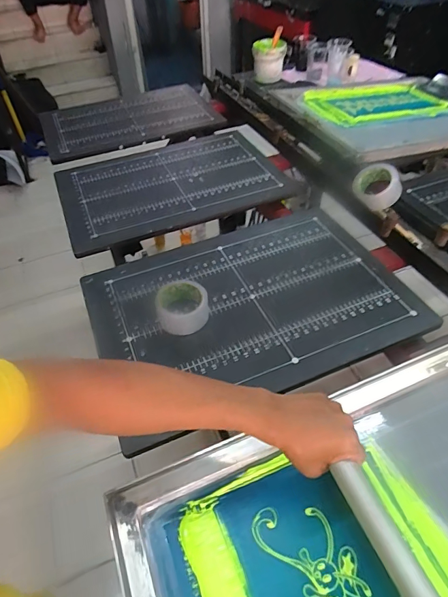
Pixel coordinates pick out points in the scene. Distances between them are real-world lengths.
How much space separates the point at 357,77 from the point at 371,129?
50.1cm

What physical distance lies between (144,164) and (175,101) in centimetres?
46.3

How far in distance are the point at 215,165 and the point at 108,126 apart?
501mm

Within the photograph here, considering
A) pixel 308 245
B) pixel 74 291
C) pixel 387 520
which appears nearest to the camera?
pixel 387 520

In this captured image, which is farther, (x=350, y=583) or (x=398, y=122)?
(x=398, y=122)

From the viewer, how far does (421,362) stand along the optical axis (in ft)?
2.075

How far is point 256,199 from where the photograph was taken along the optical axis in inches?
38.50

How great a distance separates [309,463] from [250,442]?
0.128 m

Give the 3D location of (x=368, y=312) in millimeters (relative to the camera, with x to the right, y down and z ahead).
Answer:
(266, 25, 726)

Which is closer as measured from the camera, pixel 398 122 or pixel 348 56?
pixel 398 122

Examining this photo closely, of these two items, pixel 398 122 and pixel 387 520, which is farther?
pixel 398 122

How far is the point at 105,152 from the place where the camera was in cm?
117.6

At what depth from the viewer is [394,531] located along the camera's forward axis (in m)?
0.397

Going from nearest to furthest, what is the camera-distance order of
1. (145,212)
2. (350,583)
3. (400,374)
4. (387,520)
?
(387,520)
(350,583)
(400,374)
(145,212)

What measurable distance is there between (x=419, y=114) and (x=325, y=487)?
116.2 centimetres

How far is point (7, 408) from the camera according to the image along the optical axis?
30.1 cm

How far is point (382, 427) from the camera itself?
0.573m

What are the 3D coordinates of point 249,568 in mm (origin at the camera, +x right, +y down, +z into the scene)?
(29, 319, 476)

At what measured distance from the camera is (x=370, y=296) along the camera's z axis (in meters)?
0.749

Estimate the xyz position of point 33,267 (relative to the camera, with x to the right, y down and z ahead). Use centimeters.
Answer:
(-95.7, -15.9, 187.7)

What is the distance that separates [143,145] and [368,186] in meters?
0.694

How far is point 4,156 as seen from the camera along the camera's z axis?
228.8 centimetres

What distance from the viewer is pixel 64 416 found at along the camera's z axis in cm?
38.0
